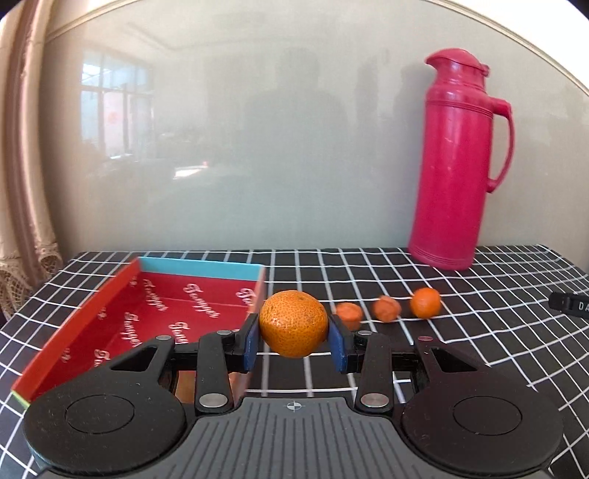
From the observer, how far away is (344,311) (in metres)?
0.288

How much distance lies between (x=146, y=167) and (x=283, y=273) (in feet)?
1.084

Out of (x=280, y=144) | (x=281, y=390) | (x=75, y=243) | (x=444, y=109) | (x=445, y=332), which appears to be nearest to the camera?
(x=281, y=390)

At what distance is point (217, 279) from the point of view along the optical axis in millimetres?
313

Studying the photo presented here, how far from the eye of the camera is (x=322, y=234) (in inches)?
20.39

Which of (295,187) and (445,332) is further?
(295,187)

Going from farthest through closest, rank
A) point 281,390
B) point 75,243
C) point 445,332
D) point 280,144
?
point 75,243 → point 280,144 → point 445,332 → point 281,390

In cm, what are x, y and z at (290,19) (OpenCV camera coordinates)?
(-0.7, -41.4, 35.3)

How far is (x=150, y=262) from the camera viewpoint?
0.310m

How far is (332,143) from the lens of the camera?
453 millimetres

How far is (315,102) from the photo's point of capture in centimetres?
42.2

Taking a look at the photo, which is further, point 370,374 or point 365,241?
point 365,241

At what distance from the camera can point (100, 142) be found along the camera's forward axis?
41.8cm

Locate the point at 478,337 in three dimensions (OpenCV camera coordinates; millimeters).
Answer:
(219, 99, 264)

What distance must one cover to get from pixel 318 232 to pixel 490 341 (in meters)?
0.352

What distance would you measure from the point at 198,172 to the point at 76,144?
305mm

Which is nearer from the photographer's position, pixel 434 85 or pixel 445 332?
pixel 445 332

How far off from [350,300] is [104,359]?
298 mm

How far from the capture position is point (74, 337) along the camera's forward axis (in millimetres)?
187

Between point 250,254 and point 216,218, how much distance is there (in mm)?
103

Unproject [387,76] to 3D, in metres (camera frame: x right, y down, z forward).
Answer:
(0.169, -0.321, 0.402)

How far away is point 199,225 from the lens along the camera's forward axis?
0.502 meters

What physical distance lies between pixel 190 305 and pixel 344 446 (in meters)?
0.307
